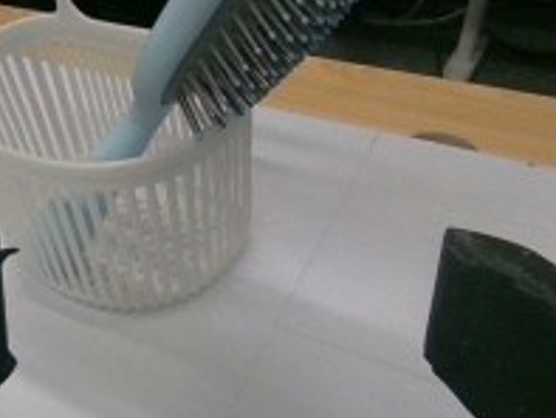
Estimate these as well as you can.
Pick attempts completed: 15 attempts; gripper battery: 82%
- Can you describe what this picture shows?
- A light blue hairbrush rests in a white slatted plastic basket on a white surface, with dark gripper parts at the edges of the view.
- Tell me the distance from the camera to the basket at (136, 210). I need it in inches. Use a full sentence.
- In this image, the depth of the basket at (136, 210) is roughly 8.8 inches.
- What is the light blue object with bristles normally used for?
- Brushing hair
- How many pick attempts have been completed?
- 15 pick attempts have been completed.
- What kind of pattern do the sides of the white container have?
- Vertical slats with open gaps
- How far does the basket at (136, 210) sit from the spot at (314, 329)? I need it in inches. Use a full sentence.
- The real-world distance between the spot at (314, 329) and the basket at (136, 210) is approximately 3.8 inches.
